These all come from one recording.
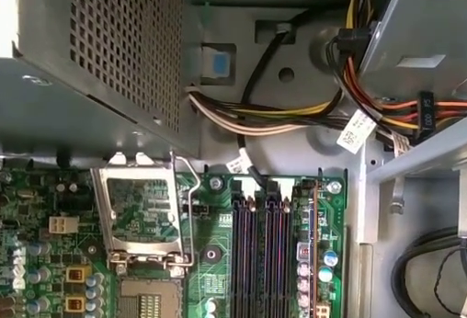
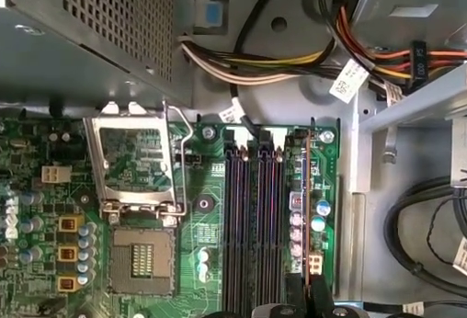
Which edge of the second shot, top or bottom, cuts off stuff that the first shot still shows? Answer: top
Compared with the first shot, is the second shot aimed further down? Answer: yes
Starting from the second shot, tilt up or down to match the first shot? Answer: up
